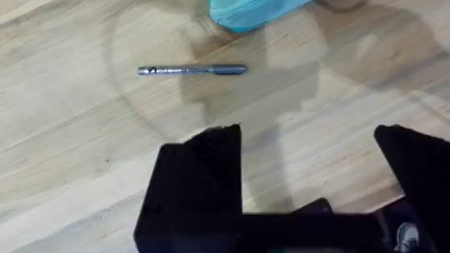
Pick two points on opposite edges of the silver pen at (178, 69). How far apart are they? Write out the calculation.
True size ≈ 14.4 cm
Opposite edges: (138, 70), (246, 69)
Size in the image = √((246 - 138)² + (70 - 69)²) = 108 px
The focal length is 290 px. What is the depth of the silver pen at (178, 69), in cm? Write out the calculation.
Distance from the camera = focal length · true size / size in the image = 290 · 14.4 / 108 = 38.7 cm
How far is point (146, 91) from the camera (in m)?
0.40
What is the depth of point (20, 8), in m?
0.36
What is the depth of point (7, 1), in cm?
35.3
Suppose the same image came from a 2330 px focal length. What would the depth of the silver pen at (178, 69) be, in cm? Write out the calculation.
Distance from the camera = focal length · true size / size in the image = 2330 · 14.4 / 108 = 310.7 cm
